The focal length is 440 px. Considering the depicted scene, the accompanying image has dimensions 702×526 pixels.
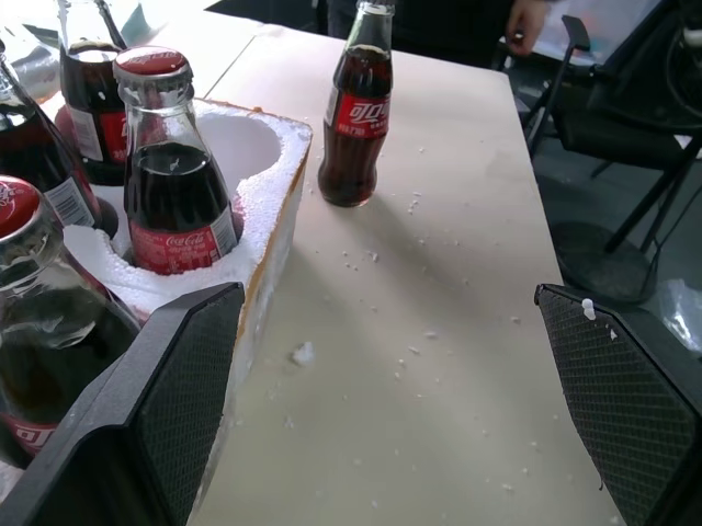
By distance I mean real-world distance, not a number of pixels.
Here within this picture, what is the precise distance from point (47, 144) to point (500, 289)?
1.047 ft

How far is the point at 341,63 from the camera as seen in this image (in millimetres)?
334

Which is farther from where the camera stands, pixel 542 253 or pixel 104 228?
pixel 542 253

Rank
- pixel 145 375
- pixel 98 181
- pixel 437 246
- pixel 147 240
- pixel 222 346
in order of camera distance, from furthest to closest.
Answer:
pixel 437 246, pixel 98 181, pixel 147 240, pixel 222 346, pixel 145 375

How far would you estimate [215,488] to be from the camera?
221 mm

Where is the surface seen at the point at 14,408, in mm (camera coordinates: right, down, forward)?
(-101, 43, 127)

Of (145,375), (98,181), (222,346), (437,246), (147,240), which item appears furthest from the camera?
(437,246)

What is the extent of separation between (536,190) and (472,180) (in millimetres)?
77

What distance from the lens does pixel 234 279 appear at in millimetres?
202

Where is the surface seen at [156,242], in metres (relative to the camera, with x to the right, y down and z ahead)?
(-0.088, -0.010, 0.195)

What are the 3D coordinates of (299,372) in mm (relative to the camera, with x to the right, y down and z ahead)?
(-32, 68, 275)

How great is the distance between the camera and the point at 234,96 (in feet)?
1.64

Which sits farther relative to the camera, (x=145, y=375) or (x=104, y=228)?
(x=104, y=228)

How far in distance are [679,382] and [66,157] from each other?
0.25m

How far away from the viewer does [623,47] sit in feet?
3.98

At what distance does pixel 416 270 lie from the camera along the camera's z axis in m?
0.36

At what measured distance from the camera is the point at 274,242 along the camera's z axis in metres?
0.25

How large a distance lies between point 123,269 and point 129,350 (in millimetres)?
146

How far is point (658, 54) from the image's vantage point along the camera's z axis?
1.16 m

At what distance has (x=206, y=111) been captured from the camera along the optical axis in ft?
0.95

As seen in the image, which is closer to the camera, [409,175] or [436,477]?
[436,477]

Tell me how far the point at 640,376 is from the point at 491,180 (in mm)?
435

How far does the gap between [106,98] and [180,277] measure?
125 mm
